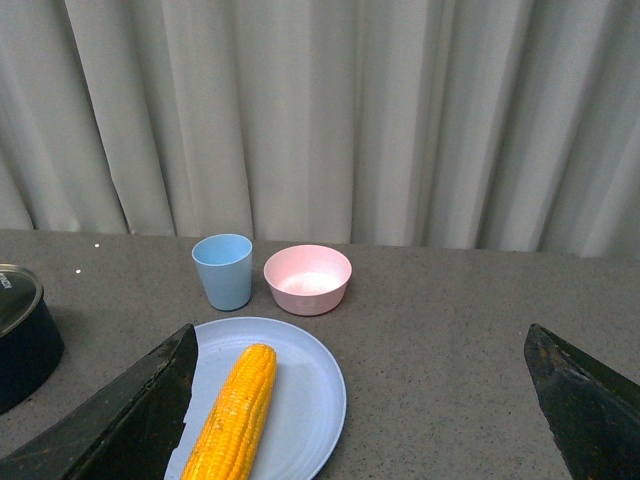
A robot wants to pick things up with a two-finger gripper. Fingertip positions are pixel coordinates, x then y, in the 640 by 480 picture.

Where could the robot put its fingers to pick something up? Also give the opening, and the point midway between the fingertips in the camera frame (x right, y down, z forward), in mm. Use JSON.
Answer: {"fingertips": [[190, 283], [261, 274]], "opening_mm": 89, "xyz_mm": [-121, 44, 510]}

